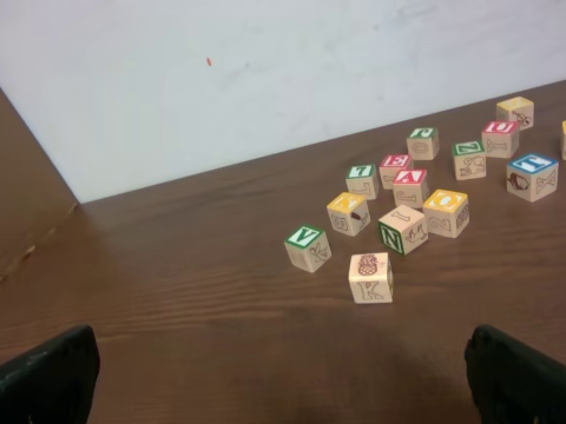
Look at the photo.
the cube at x=533, y=170 lateral position vs fingertips ... right by 0.227 m
the plain wooden block at x=372, y=275 lateral side ... right
fingertip plane to the plain wooden block at x=372, y=275 ... 0.174 m
